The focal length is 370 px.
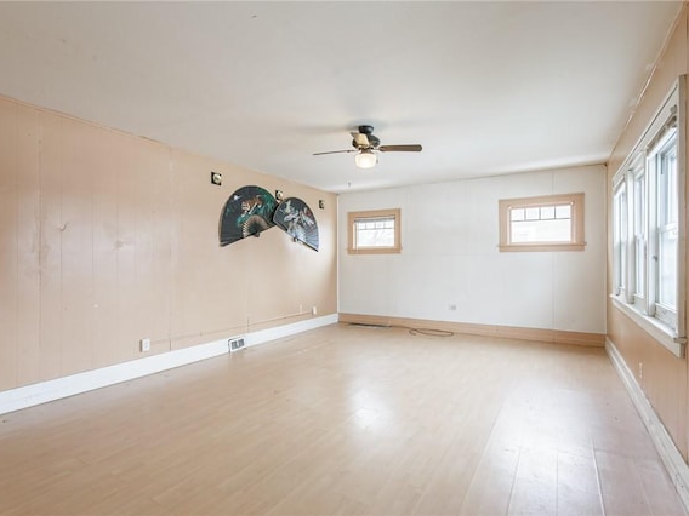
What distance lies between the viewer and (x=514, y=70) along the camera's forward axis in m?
2.75

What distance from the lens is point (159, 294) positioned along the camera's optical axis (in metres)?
4.29

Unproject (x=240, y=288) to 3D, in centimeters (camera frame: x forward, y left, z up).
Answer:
(539, 151, -45)

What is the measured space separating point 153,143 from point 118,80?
1.52 m

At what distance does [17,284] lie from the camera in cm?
312

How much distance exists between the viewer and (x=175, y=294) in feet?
14.7

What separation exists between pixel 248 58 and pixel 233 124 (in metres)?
1.29

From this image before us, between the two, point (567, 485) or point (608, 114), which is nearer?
point (567, 485)

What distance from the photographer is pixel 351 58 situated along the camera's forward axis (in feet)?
8.41

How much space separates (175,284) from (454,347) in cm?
388

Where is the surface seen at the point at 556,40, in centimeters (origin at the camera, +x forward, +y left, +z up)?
(239, -133, 137)

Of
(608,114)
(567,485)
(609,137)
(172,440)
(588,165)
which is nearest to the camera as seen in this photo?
(567,485)

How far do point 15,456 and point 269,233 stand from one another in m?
4.05

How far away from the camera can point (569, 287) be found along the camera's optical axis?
565 cm

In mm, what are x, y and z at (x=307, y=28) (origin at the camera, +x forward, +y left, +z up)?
(2229, 224, 1374)

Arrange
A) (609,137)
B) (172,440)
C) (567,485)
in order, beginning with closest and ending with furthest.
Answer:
1. (567,485)
2. (172,440)
3. (609,137)

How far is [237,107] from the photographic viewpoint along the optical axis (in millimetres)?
3336

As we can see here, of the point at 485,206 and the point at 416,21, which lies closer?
the point at 416,21

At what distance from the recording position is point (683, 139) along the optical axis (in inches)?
82.9

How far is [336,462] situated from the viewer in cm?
233

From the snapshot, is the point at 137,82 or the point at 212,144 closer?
the point at 137,82

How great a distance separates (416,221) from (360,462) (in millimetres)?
5125

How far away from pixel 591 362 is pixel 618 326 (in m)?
0.54
